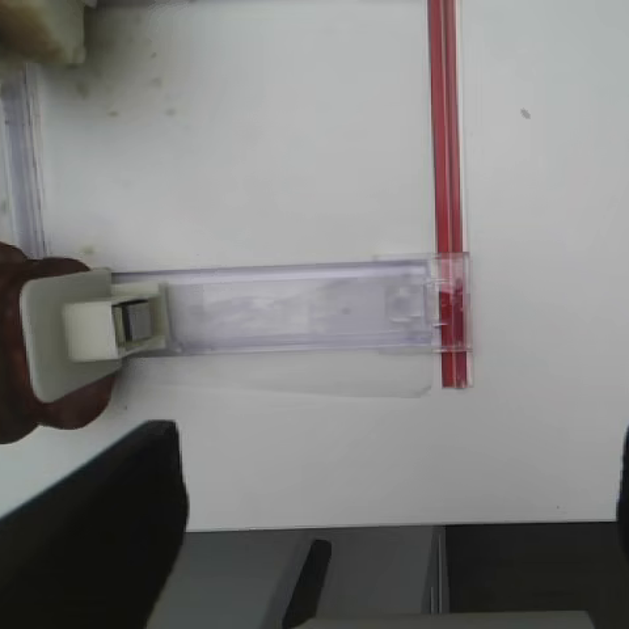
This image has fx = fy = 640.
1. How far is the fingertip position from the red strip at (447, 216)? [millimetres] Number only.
143
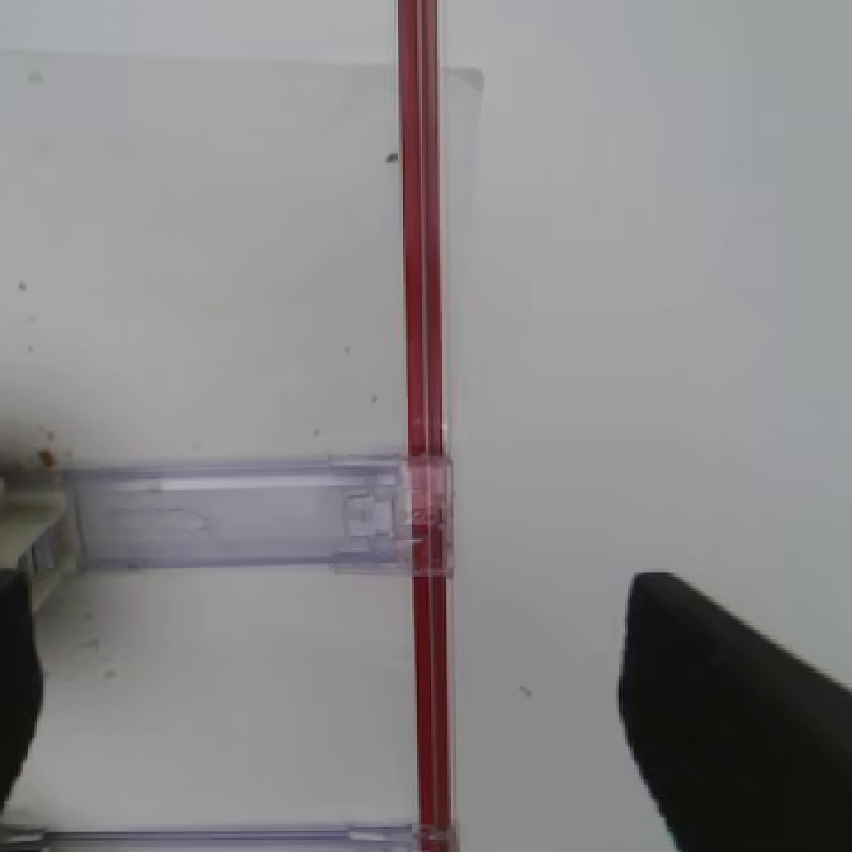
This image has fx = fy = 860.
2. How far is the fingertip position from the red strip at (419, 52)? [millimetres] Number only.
166
